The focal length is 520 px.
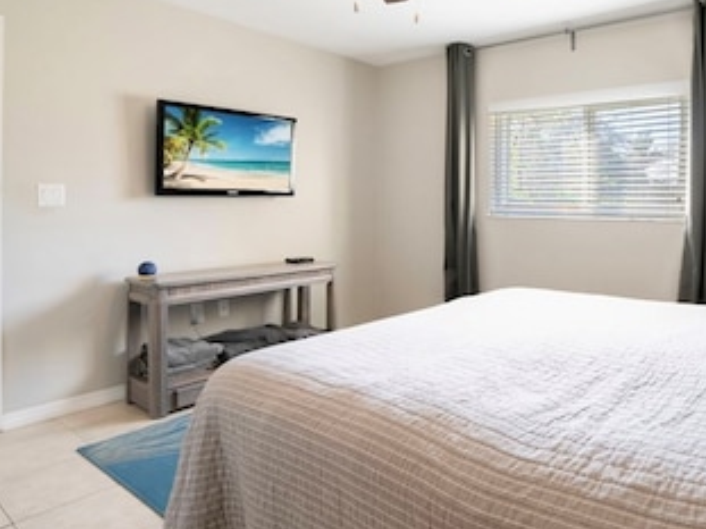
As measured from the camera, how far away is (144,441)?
312 centimetres

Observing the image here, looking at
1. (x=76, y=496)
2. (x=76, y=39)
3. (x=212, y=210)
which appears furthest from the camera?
(x=212, y=210)

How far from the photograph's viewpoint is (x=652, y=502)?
894 mm

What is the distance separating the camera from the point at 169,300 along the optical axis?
11.1 feet

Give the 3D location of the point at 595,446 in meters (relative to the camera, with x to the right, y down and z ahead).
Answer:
(0.53, 0.39, 1.10)

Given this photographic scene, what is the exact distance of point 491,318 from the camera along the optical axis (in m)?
2.28

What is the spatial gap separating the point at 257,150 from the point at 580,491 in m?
3.53

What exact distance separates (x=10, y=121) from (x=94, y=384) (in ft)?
5.21

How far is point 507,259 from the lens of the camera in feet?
13.3

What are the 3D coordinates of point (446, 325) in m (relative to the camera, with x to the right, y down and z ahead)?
(0.41, 0.24, 2.17)

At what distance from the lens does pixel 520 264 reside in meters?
3.96

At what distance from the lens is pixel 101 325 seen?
11.9 feet

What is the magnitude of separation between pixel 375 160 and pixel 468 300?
2.58 m

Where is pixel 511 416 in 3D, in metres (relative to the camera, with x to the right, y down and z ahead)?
(0.40, 0.36, 1.28)

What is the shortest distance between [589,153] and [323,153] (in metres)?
2.24

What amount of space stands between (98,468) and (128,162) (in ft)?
5.77

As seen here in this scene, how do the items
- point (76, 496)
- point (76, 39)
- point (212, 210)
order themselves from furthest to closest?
point (212, 210), point (76, 39), point (76, 496)

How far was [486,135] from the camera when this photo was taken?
4041 mm

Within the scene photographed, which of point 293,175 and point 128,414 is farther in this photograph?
point 293,175

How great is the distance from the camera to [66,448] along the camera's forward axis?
123 inches

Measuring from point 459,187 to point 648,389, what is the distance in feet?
9.61

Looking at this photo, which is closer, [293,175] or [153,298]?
[153,298]

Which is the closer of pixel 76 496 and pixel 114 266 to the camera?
pixel 76 496
